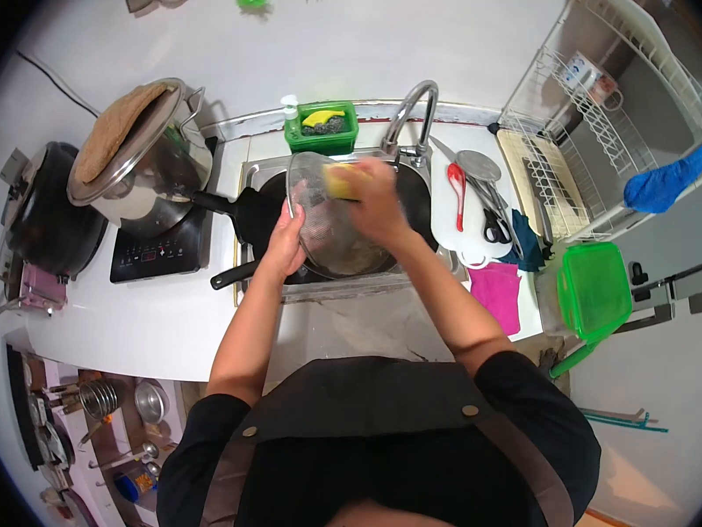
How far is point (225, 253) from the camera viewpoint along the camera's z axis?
0.522 meters

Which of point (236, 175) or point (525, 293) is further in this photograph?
point (236, 175)

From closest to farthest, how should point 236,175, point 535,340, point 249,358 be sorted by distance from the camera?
point 249,358, point 236,175, point 535,340

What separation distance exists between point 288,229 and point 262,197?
21.8 cm

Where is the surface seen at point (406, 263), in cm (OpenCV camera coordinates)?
(7.6, 0.0, 36.3)

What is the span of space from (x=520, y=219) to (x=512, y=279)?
145 millimetres

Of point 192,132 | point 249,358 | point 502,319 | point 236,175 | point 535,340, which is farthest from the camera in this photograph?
point 535,340

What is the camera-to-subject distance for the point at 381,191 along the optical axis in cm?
36.3

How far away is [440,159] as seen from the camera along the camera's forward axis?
0.586m

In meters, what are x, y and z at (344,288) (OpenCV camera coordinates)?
(-0.012, 0.047, 0.504)

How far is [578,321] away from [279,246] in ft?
1.726

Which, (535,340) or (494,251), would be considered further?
(535,340)

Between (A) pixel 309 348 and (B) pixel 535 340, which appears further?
(B) pixel 535 340

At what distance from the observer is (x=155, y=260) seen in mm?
446

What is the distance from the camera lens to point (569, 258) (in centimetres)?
37.1

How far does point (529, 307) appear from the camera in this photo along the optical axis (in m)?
0.487

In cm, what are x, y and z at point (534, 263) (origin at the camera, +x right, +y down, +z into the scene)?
(42.2, 0.0, 51.7)

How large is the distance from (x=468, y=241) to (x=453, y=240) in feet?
0.104

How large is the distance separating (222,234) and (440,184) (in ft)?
1.627

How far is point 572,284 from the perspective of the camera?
1.179ft

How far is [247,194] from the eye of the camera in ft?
1.765

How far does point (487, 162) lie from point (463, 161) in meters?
0.077

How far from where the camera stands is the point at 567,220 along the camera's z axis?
1.604 ft
